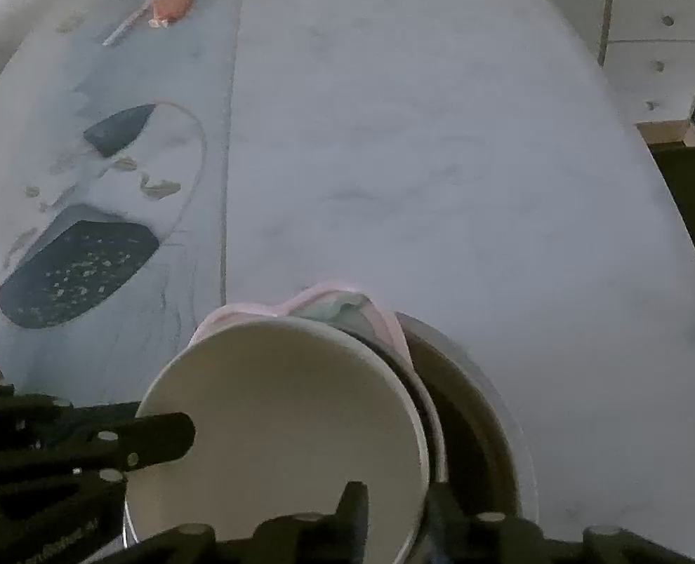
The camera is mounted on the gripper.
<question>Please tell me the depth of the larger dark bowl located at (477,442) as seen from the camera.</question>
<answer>21.0 cm</answer>
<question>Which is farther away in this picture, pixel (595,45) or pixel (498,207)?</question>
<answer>pixel (595,45)</answer>
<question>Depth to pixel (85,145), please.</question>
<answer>48.5 cm</answer>
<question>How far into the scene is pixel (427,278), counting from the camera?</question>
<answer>30.6 cm</answer>
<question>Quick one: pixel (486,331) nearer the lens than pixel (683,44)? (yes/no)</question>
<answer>yes</answer>
